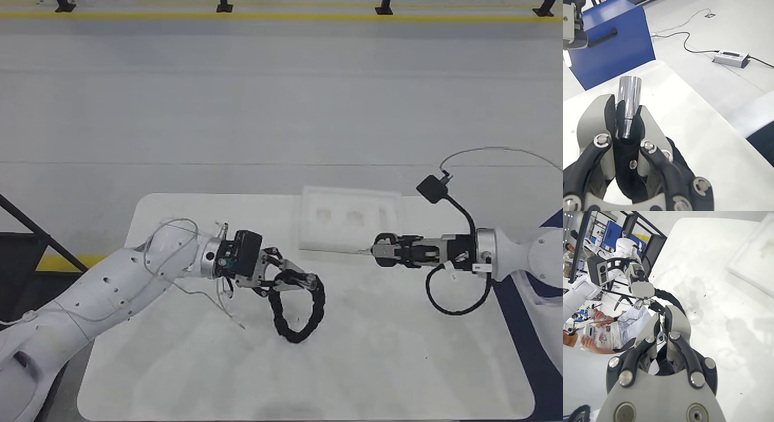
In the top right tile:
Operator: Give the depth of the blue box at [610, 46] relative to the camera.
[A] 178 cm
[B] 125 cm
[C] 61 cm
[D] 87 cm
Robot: C
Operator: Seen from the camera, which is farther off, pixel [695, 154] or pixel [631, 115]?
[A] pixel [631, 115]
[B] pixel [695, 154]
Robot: B
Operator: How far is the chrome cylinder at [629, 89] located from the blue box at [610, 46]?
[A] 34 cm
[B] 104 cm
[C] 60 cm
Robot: C
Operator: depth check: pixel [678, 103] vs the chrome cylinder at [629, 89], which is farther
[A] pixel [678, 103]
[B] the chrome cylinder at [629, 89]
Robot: A
